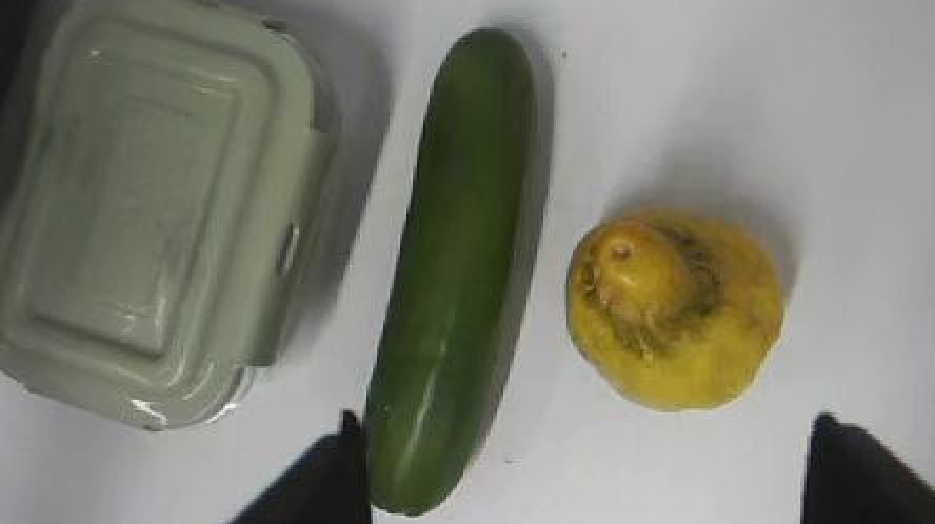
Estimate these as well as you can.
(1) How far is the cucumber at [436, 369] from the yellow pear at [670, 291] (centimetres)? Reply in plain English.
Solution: distance from the cucumber at [436, 369] to the yellow pear at [670, 291] is roughly 9.7 cm
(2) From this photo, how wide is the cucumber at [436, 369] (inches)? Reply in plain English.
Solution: The real-world width of the cucumber at [436, 369] is close to 1.7 in.
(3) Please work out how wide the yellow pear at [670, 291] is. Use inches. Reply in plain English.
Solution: The width across the yellow pear at [670, 291] works out to 2.8 in.
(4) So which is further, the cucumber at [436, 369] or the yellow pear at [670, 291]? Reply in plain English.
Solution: Looking at the cucumber at [436, 369] and the yellow pear at [670, 291], the one further back is the cucumber.
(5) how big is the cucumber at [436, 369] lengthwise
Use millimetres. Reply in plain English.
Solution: The overall length of the cucumber at [436, 369] works out to 176 mm.
